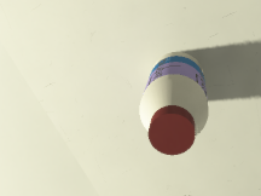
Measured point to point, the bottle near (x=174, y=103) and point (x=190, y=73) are 44 mm apart.
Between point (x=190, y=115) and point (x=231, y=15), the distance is 119 mm.
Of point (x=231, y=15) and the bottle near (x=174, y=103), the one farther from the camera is point (x=231, y=15).
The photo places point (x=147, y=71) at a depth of 302 mm.
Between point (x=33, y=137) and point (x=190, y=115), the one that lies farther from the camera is point (x=33, y=137).
